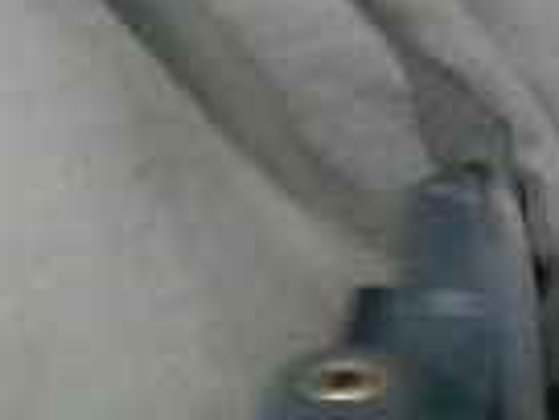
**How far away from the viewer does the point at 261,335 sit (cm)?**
11.1 centimeters.

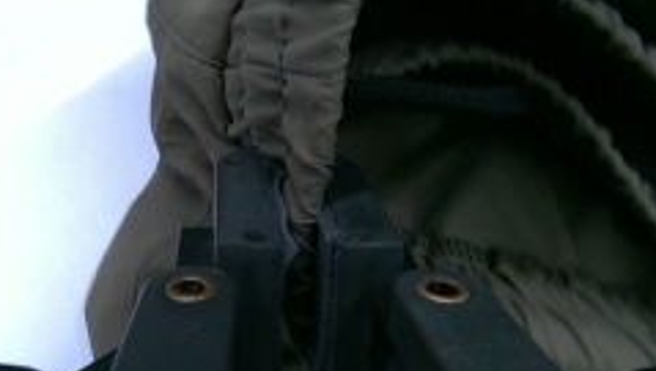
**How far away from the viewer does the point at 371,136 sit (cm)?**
20.0 centimeters.

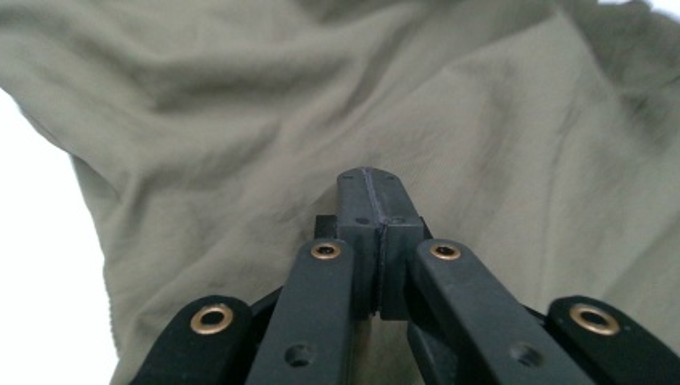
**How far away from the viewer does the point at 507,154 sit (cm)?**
17.6 centimeters.

